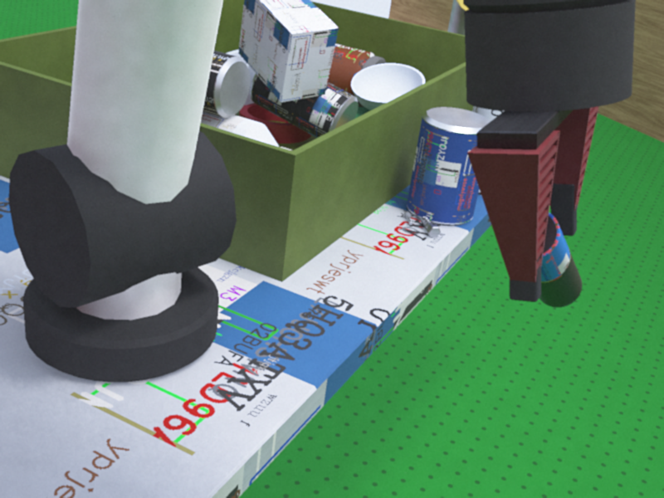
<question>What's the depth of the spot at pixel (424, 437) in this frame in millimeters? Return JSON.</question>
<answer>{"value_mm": 1893}</answer>
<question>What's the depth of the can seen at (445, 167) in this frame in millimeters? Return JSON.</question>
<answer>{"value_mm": 823}</answer>
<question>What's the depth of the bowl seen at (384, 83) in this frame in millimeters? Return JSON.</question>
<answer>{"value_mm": 1112}</answer>
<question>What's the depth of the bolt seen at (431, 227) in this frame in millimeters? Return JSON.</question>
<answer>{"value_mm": 821}</answer>
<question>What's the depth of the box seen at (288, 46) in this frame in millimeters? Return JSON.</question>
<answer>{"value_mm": 868}</answer>
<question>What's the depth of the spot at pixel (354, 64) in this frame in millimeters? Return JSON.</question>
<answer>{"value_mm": 1122}</answer>
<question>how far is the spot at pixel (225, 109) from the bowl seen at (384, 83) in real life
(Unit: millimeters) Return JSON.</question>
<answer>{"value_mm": 331}</answer>
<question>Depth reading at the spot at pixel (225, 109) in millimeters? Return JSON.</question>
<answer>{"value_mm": 850}</answer>
